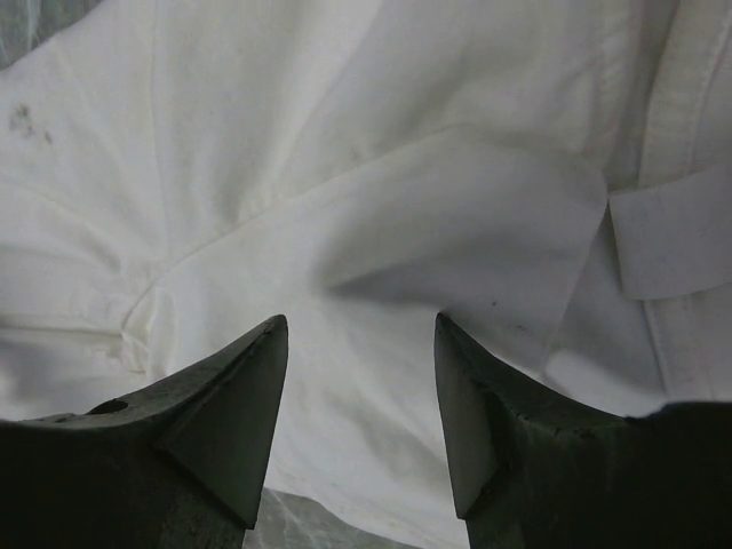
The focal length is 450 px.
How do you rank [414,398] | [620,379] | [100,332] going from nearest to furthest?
[620,379]
[414,398]
[100,332]

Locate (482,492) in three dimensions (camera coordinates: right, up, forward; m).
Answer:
(0.019, -0.040, 0.081)

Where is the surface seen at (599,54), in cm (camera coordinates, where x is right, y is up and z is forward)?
(5.2, 5.1, 10.4)

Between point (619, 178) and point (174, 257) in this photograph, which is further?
point (174, 257)

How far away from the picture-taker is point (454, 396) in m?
0.109

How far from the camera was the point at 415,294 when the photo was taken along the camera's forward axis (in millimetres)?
155

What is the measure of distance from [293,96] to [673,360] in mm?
140

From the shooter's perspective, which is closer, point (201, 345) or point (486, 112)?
point (486, 112)

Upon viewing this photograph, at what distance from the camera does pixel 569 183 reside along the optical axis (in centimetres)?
11.9

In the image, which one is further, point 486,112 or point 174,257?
point 174,257

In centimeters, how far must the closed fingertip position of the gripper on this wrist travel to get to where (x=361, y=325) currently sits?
2.4

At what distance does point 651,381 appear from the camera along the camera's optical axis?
0.136 m

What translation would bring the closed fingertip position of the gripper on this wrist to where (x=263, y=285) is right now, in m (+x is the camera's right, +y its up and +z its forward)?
(-0.041, 0.013, 0.037)

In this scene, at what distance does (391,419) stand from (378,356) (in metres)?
0.034

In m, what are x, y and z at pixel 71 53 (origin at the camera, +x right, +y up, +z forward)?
(-0.119, 0.085, 0.173)

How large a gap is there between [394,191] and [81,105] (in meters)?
0.142

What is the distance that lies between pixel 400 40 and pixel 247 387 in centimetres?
9.8

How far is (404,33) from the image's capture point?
12.0 centimetres

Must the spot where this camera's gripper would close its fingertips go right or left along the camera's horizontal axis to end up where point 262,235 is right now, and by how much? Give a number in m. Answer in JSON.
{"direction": "left", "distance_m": 0.038}

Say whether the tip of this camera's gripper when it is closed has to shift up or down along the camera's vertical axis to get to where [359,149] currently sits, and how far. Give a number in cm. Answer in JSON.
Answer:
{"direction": "up", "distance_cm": 5.7}

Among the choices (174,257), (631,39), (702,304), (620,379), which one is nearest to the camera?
(631,39)

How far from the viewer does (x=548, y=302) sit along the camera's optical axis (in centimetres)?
13.8

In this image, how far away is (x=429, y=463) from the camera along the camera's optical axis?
0.198 meters

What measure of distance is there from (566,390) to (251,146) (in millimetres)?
138

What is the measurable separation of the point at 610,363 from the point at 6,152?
286mm

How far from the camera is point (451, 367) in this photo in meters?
0.113

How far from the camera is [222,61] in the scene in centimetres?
14.7
